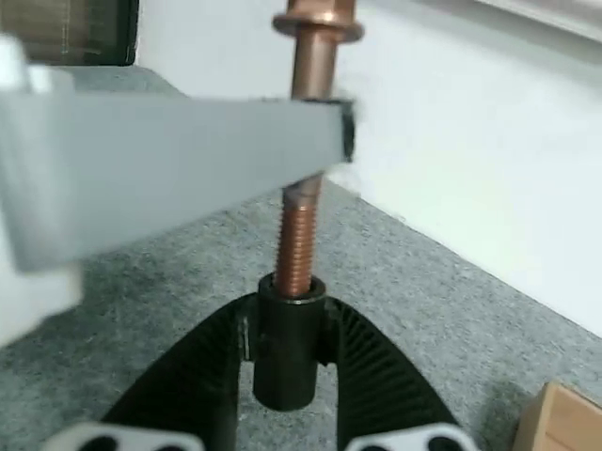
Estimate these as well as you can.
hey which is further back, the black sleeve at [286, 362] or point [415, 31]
Point [415, 31]

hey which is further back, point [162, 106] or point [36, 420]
Point [36, 420]

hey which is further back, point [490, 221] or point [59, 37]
Point [59, 37]

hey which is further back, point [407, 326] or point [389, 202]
Point [389, 202]

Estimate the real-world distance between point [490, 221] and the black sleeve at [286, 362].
40.7 cm

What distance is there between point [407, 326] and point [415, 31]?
30.7 cm

